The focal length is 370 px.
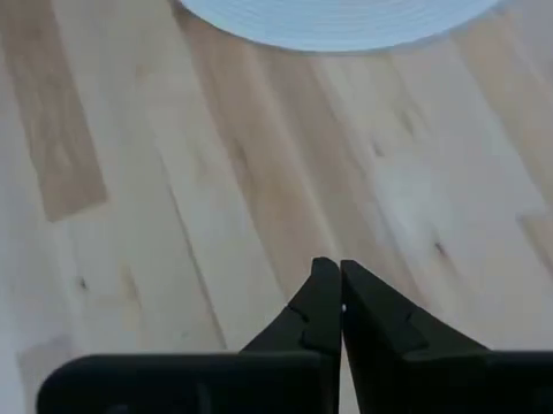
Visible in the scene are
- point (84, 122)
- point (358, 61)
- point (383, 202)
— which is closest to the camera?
point (383, 202)

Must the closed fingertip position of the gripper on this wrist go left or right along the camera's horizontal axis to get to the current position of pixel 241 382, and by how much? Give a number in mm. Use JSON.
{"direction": "left", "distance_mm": 22}

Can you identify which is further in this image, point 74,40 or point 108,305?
point 74,40

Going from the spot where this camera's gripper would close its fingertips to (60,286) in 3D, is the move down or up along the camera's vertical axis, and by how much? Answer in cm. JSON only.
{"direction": "down", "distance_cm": 3.4}

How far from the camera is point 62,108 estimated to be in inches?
11.27

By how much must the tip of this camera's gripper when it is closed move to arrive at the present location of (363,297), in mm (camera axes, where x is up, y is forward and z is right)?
(0, -30, 0)

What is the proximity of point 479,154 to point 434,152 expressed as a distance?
0.029m

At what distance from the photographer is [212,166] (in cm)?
25.9

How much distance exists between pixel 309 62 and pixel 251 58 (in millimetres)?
42

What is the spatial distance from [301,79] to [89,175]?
0.537 ft

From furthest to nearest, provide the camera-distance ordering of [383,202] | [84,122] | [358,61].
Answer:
[84,122] > [358,61] > [383,202]

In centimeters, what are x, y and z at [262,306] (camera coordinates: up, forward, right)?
(-6.2, 23.4, -0.9)

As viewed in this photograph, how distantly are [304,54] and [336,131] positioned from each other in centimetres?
6.3

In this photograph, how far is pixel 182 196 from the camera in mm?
258

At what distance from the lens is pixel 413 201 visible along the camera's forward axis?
23.4 centimetres

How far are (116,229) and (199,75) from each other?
0.405ft

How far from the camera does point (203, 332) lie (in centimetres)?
23.7

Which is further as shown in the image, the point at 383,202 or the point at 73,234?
the point at 73,234

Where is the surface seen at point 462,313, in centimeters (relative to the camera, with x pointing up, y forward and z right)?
(-6.4, 21.6, 11.2)

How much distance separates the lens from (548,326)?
20.7cm

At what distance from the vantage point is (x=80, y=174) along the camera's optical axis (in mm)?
273

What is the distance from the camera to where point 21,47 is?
30.3 cm

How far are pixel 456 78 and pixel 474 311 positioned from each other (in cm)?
15.3

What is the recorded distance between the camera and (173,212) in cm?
25.6

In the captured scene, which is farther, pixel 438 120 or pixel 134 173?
pixel 134 173

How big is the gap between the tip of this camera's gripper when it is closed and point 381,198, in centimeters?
14.1

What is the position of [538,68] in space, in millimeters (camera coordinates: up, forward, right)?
(94, 239, 177)
